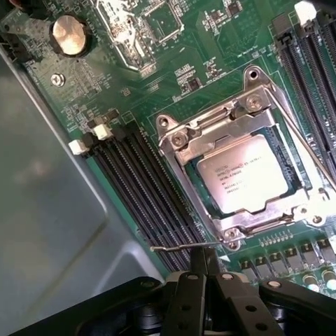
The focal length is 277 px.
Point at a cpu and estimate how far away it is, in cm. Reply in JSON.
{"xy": [244, 172], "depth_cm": 15.8}
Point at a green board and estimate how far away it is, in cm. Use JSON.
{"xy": [109, 88], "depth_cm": 16.4}
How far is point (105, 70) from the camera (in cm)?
16.0
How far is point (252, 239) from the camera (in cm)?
18.3
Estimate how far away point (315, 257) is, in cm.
17.1
